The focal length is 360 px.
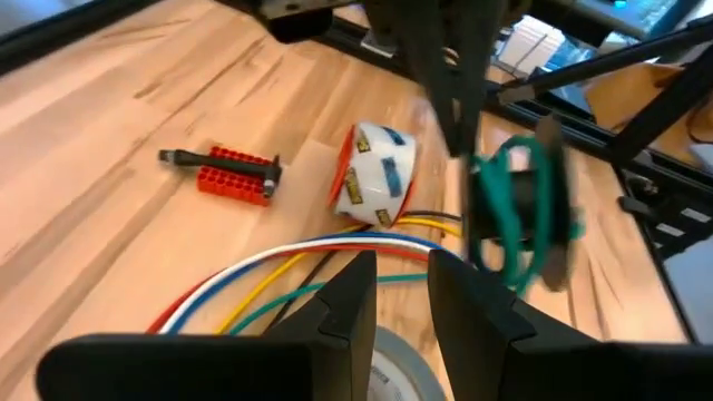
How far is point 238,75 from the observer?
0.45 m

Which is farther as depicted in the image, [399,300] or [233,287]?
[399,300]

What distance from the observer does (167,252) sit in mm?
271

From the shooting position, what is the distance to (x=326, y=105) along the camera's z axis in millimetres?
459

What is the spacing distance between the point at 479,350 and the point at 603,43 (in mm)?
964

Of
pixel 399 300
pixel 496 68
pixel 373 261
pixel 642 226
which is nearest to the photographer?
pixel 373 261

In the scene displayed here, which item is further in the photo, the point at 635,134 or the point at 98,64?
the point at 635,134

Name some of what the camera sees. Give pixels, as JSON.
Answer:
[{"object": "green cord", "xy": [515, 212]}]

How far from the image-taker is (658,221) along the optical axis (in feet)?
2.09

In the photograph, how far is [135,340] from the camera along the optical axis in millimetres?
36

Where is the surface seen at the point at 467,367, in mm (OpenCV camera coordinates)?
(21, 32, 71)

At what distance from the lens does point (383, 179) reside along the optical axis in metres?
0.28

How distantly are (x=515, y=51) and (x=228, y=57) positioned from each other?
0.65 m

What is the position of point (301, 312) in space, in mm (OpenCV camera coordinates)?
(-11, 20, 66)

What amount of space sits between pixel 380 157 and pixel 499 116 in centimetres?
38.1

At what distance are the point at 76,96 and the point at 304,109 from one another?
0.745 feet

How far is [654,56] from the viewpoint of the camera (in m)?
0.47

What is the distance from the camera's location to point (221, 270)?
269 millimetres
